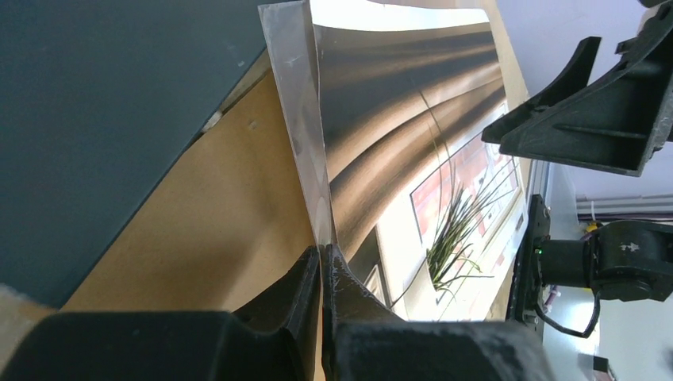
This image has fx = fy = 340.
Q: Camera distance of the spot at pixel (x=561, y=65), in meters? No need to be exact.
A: 0.53
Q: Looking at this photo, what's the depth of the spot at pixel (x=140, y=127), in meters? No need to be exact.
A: 0.10
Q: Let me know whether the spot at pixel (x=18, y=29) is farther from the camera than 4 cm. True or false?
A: True
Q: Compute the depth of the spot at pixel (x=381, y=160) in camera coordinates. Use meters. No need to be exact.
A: 0.23
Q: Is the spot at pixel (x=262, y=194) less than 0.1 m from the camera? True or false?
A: False
